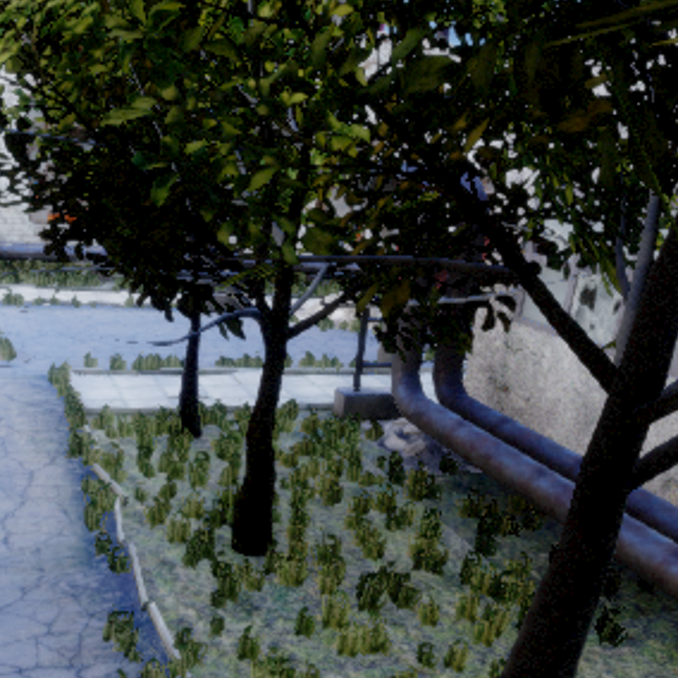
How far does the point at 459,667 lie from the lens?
8.14m

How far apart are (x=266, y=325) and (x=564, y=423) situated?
22.6 ft

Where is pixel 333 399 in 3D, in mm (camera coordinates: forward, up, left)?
(18365, -1585, 174)

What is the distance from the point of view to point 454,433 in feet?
42.8

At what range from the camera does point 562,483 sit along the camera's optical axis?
10.8m

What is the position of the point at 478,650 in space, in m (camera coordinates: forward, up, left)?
(8.63, -3.70, -1.64)

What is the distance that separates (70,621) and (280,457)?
19.5 ft

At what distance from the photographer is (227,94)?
4.48m

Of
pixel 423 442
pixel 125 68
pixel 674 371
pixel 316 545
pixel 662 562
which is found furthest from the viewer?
pixel 423 442

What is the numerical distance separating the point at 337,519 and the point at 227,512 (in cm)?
182

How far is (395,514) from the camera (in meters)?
11.6

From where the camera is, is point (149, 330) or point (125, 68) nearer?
point (125, 68)

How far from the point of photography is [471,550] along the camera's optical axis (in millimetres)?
11228

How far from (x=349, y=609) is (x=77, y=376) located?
11587mm

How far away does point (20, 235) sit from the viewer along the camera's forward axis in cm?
3410

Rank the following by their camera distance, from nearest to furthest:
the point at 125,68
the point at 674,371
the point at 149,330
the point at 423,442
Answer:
the point at 125,68
the point at 674,371
the point at 423,442
the point at 149,330

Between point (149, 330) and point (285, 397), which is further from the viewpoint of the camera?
point (149, 330)

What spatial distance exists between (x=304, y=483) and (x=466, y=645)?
4.79 metres

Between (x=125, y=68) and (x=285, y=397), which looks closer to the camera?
(x=125, y=68)

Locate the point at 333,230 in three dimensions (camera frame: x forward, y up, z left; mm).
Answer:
(5464, 696, 56)

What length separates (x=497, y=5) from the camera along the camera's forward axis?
8729 millimetres

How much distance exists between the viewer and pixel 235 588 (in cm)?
897

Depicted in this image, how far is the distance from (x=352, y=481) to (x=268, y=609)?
15.2ft
